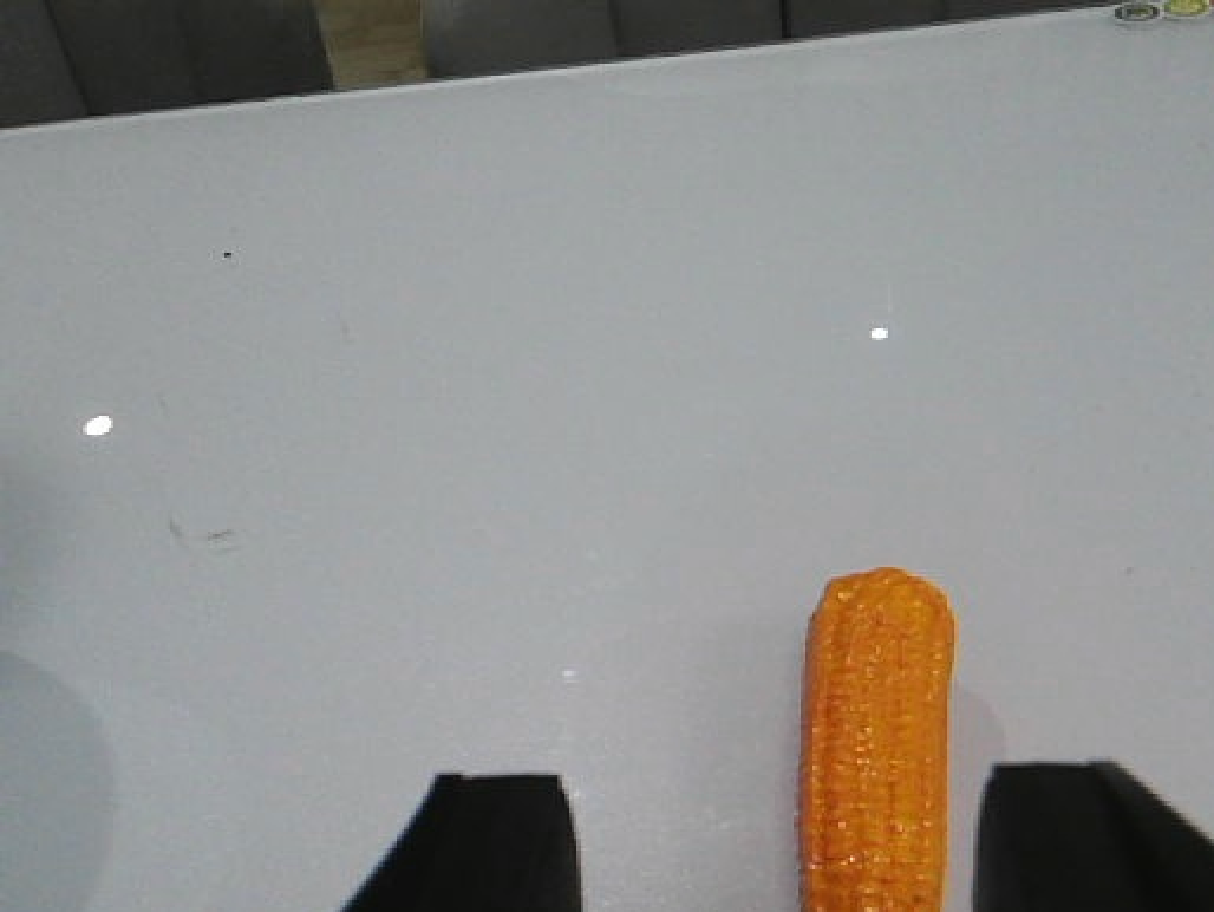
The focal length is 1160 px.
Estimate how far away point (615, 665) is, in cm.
40.4
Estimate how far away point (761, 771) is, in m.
0.370
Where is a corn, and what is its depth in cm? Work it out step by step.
Pixel: (884, 624)
Edge pixels: (802, 794), (946, 799)
Apparent span = √((946 - 802)² + (799 - 794)²) = 144 px
True span ≈ 4.0 cm
Distance from the camera = focal length · true span / apparent span = 1160 · 4.0 / 144 = 32.2 cm
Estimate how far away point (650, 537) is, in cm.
44.5
